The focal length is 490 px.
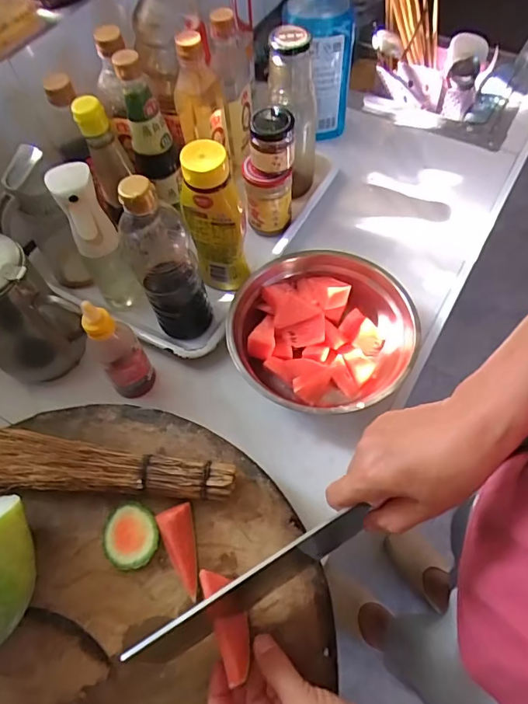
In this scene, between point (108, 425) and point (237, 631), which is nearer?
point (237, 631)

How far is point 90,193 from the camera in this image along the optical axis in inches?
21.62

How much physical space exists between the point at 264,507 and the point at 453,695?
28.9cm

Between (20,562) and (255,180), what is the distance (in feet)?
1.711

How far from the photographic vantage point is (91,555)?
470 mm

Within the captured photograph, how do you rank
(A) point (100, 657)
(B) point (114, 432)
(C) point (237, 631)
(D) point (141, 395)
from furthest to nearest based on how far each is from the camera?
(D) point (141, 395), (B) point (114, 432), (A) point (100, 657), (C) point (237, 631)

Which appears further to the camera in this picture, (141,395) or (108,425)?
(141,395)

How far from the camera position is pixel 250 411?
62.2 centimetres

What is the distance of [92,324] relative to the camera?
519mm

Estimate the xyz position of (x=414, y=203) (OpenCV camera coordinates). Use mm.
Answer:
(237, -233, 766)

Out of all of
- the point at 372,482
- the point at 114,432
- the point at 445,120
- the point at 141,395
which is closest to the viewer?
the point at 372,482

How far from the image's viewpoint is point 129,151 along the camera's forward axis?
0.690 m

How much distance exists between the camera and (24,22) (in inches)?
23.96

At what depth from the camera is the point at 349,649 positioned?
106.6cm

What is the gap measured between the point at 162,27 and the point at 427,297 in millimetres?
503

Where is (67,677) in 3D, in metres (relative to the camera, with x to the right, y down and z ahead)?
(-0.171, 0.284, 0.423)

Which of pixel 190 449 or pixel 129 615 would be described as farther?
pixel 190 449

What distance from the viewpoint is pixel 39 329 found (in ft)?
1.946

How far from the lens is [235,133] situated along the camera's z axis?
754mm

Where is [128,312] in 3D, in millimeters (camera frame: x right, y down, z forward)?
(-196, -57, 704)

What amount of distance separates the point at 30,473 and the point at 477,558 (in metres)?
0.409

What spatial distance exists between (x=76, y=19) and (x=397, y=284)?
555 mm

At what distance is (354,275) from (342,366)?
12.4 centimetres
